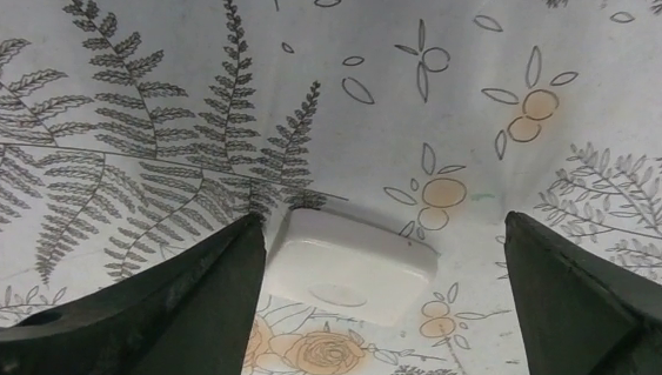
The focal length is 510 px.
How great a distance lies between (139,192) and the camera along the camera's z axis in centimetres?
14.8

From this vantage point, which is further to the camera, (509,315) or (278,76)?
(509,315)

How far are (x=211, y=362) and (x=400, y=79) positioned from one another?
7.7cm

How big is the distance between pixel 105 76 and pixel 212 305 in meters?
0.061

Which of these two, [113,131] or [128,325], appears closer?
[128,325]

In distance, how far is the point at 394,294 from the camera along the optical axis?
0.544 feet

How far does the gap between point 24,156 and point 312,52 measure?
0.082 meters

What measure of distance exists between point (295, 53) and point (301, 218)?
0.049m

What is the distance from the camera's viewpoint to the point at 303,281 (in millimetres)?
162

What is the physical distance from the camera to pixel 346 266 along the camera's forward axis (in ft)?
0.515

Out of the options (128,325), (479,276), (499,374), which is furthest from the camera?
(499,374)

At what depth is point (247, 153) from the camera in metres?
0.139

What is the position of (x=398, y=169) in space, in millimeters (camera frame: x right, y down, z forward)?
(19, -5, 142)

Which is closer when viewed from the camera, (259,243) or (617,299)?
(617,299)

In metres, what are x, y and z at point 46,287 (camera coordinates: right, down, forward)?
(-0.089, 0.031, 0.171)

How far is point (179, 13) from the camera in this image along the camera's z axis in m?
0.117

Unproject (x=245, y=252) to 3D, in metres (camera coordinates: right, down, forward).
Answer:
(-0.022, 0.016, 0.134)

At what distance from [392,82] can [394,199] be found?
3.7 cm

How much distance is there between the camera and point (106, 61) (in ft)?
0.410

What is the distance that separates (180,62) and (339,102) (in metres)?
0.039

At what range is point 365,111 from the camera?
13.1 cm

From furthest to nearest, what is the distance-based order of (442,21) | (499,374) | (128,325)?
(499,374), (442,21), (128,325)

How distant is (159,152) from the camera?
0.458 ft
